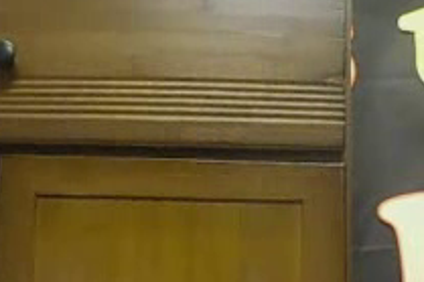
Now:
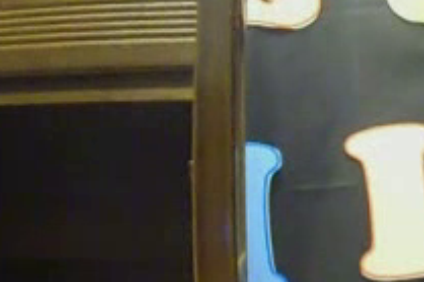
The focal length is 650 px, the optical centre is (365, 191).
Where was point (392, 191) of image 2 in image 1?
[422, 255]
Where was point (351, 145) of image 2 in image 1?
[384, 210]
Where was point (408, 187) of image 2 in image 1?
out of view
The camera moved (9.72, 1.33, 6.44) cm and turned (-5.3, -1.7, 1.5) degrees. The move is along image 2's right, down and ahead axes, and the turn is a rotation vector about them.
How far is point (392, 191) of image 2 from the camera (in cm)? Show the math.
Same point in image 1: (422, 255)
Lens distortion: too large to triangulate
Estimated depth ≈ 119.2 cm
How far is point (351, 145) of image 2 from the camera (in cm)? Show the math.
Same point in image 1: (384, 210)
Lens distortion: too large to triangulate
Estimated depth ≈ 119.9 cm
